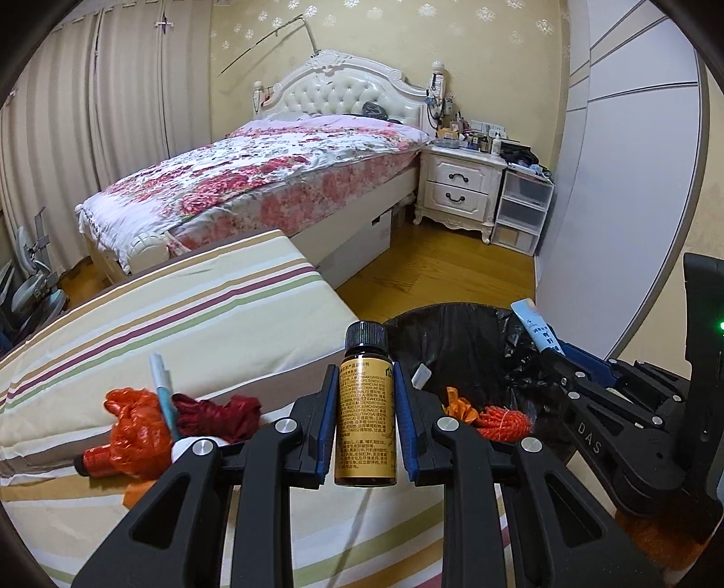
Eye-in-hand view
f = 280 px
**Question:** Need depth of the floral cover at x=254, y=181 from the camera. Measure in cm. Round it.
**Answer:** Around 66 cm.

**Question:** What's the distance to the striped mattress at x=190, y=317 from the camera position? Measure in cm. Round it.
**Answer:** Around 25 cm.

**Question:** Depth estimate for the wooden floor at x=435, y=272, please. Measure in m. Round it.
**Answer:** Around 1.42 m.

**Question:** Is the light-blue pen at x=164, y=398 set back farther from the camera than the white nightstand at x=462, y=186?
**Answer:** No.

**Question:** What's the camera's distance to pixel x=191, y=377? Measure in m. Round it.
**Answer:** Around 0.19 m.

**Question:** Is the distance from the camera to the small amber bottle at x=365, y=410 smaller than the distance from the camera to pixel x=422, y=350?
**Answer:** Yes.

